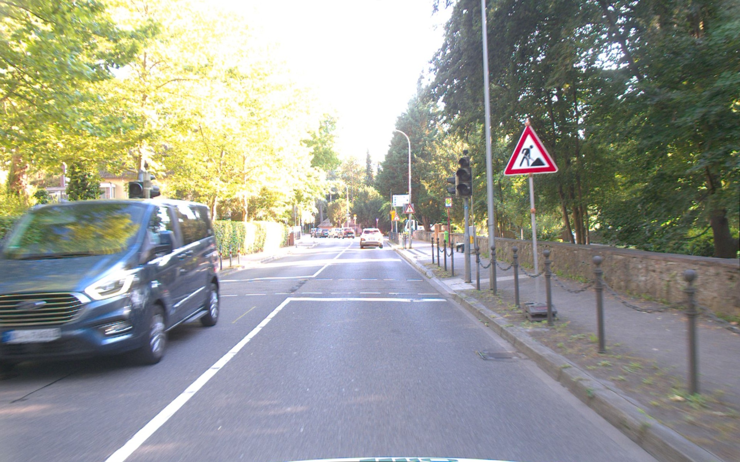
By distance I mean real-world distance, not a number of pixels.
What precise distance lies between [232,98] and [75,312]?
22.4 m

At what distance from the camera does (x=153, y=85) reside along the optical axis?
27329mm

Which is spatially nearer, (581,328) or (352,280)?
(581,328)

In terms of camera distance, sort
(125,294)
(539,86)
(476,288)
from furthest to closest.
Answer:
(539,86)
(476,288)
(125,294)

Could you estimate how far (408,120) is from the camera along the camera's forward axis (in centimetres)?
7352

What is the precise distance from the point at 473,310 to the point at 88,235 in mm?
6886

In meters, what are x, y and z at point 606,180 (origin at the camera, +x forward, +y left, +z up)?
(24.66, -9.15, 1.75)

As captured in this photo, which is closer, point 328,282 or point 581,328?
point 581,328

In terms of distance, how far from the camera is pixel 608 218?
18167mm

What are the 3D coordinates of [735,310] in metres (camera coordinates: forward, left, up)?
(8.55, -4.94, -1.10)

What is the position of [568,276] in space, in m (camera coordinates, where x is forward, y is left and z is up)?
(15.96, -4.94, -1.20)

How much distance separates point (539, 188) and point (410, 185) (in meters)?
47.4

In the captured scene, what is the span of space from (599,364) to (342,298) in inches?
320

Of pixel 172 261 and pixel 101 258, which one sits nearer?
pixel 101 258

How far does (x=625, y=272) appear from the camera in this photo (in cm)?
1241

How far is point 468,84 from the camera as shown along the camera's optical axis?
16717 millimetres

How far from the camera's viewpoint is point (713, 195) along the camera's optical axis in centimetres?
1221

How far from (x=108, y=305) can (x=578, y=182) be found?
18.8 meters

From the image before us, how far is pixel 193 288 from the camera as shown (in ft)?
29.1

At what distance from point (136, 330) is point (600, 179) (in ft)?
76.5

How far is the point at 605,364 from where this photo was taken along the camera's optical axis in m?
6.48

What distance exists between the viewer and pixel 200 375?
22.1 ft

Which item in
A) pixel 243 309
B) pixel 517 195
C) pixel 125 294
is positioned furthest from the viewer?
pixel 517 195
